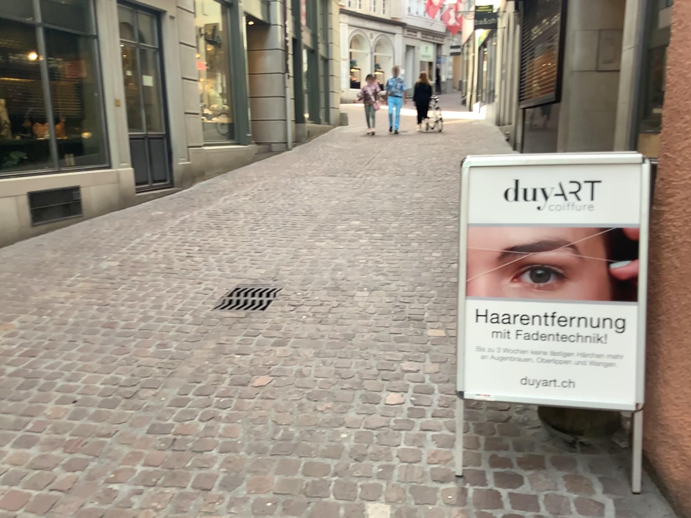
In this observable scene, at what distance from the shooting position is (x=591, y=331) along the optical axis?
6.58 ft

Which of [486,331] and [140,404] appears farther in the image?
[140,404]

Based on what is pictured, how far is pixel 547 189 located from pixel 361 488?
1266 millimetres

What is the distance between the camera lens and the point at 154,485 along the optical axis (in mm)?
2158

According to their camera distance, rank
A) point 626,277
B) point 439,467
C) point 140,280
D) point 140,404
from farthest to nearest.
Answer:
point 140,280
point 140,404
point 439,467
point 626,277

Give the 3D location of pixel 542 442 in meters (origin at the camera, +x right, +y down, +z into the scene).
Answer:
(0.80, 0.73, 2.27)

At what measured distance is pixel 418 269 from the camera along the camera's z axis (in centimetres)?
447

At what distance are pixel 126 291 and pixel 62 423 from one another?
5.79 feet

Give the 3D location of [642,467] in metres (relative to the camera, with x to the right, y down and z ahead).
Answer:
(1.07, 0.73, 2.02)

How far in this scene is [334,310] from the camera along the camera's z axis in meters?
3.75

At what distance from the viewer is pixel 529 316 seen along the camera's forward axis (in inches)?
80.2

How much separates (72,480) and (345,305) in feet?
6.62

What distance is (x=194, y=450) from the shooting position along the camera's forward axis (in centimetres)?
235

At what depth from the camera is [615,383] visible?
200 cm

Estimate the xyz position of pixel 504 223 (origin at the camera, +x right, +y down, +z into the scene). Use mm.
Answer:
(597, -128, 2070)

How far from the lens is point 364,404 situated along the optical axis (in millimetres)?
2619

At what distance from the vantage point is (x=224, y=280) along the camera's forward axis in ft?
14.5

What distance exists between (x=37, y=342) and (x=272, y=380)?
1525 mm

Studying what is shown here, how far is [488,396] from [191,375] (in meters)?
1.59

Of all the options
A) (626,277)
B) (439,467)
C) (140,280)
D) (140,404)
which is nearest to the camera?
(626,277)

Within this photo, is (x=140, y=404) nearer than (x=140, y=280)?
Yes

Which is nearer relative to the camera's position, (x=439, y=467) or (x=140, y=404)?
(x=439, y=467)

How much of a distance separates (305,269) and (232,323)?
1127 millimetres
